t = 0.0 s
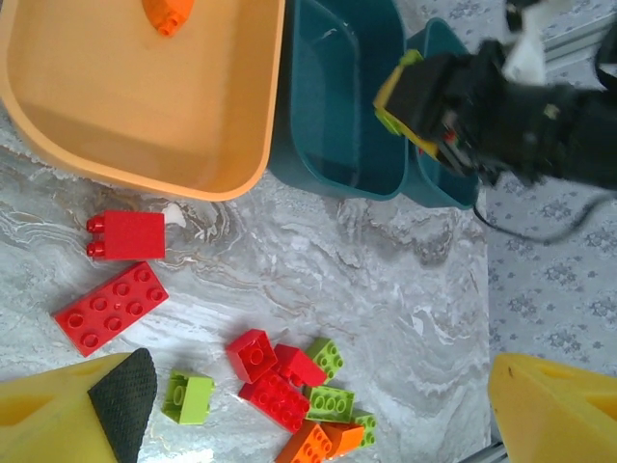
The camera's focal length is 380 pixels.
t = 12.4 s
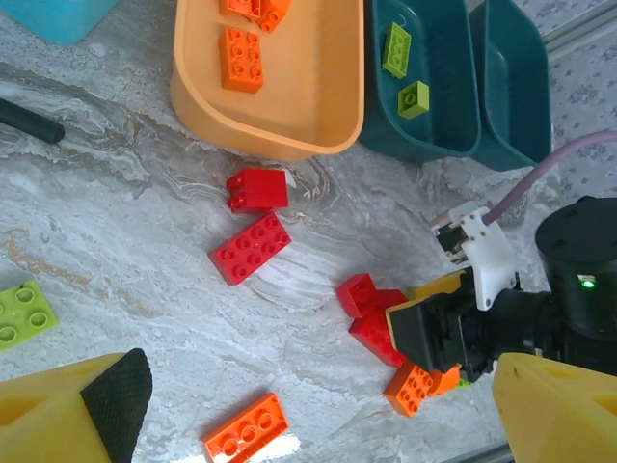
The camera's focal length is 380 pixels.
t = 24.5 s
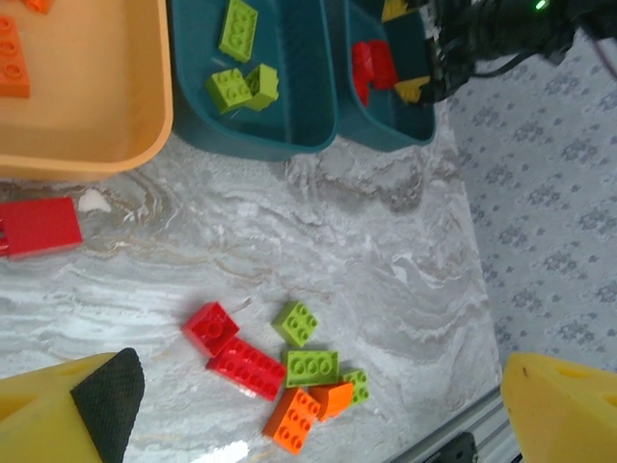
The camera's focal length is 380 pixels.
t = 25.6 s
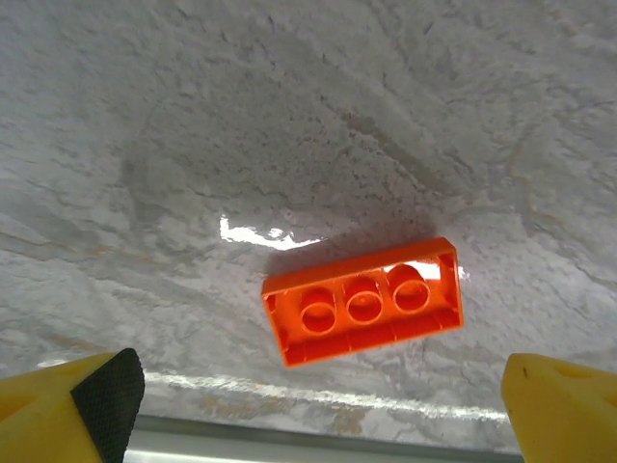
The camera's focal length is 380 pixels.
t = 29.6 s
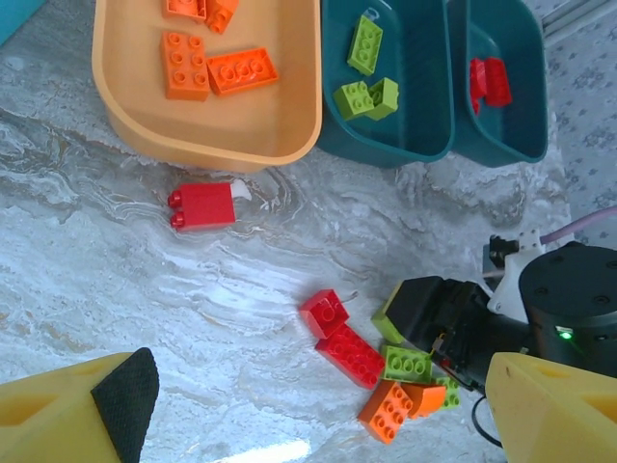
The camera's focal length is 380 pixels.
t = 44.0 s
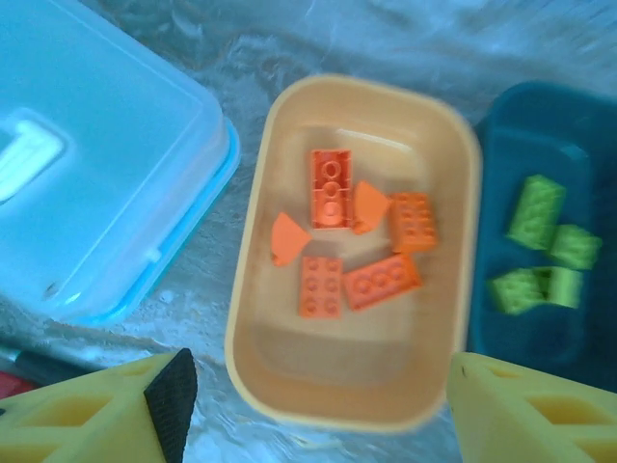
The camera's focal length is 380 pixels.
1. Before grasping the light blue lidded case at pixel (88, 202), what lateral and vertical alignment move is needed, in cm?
left by 11.3 / up by 0.5
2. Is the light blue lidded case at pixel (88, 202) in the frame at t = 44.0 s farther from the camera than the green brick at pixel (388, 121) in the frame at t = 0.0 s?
no
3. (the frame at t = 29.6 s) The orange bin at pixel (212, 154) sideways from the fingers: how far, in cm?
left by 7.2
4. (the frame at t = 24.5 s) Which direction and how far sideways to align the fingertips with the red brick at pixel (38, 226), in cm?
left by 17.2
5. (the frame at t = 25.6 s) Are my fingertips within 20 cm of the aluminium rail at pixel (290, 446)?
yes
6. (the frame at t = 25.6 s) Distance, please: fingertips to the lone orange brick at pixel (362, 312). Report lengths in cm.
4.2
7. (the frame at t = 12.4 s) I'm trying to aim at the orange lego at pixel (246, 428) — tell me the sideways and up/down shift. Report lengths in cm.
left by 5.5 / down by 19.5
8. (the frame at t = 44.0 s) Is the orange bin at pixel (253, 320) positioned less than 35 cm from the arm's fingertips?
yes
